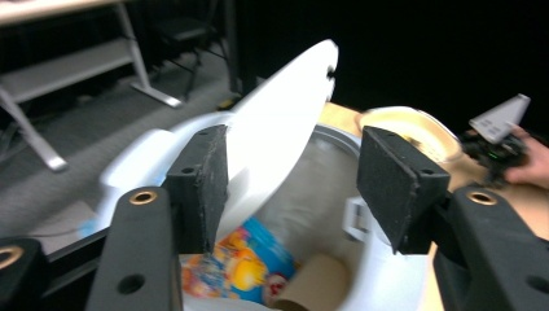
I'd like to know how much farther the raised lid at x=279, y=130 is than the point at x=146, y=235 from where the camera is. Answer in inches.
3.0 inches

I'd like to know how much farther the point at x=358, y=279 is than the point at x=60, y=263 from where the camera is. Answer in inches.
3.4 inches

I'd like to know how much farther the point at x=35, y=141 is than the point at x=547, y=176 from where the camera is. Answer in inches.
45.1 inches

I'd like to know how much farther the point at x=130, y=33 is than the point at x=97, y=210 from where the camera is. Answer in inches.
19.9 inches

